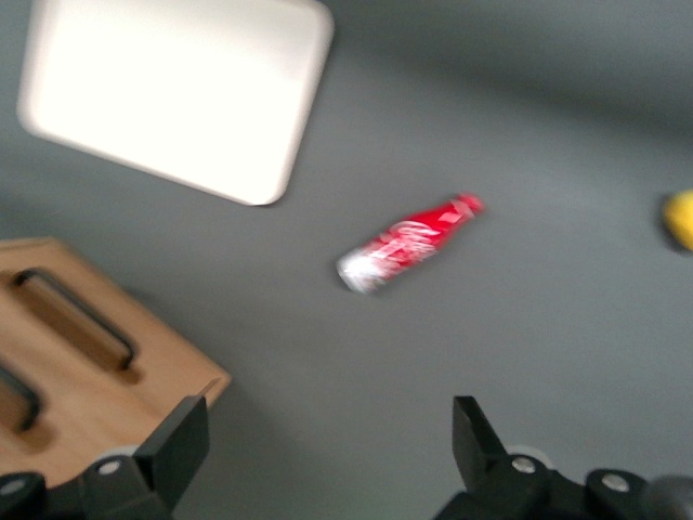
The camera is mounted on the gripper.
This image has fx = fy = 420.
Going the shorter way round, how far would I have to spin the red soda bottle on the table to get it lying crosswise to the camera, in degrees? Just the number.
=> 34
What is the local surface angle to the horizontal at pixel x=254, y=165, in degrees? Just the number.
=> 0
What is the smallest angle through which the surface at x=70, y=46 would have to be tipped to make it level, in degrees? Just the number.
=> 0
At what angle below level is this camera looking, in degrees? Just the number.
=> 79
